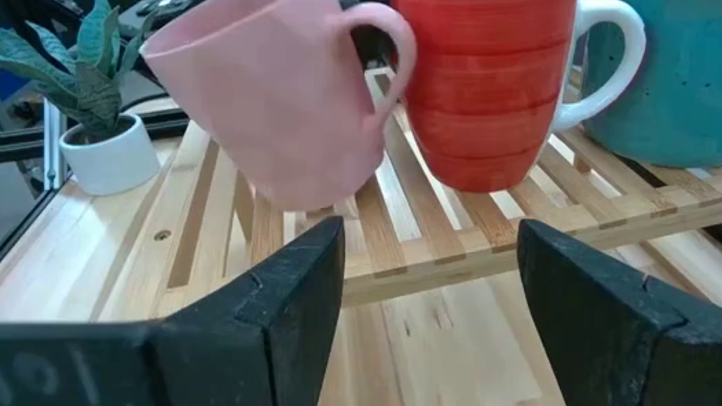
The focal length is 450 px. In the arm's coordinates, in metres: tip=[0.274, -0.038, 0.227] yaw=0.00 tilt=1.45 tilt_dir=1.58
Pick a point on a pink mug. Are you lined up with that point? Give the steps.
Pink mug: pixel (283, 90)
Where the gripper would land if it went straight down: below the image
Offset right in the image: about -0.053 m
Offset up in the image: about 0.082 m
Image right, in the arm's axes = (cos(yaw), sin(yaw)) = (cos(0.00), sin(0.00)) = (1.000, 0.000)
Image up, in the arm's axes = (-sin(yaw), cos(yaw)) = (0.000, 1.000)
Move = offset right * image right + offset up * image up = -0.053 * (1.000, 0.000) + 0.082 * (0.000, 1.000) = (-0.053, 0.082) m
New position = tip + move = (0.274, -0.038) + (-0.053, 0.082) = (0.221, 0.044) m
Length of the move = sqrt((-0.053)^2 + 0.082^2) = 0.098 m
Lined up (within 0.02 m)? 0.098 >= 0.02, so no
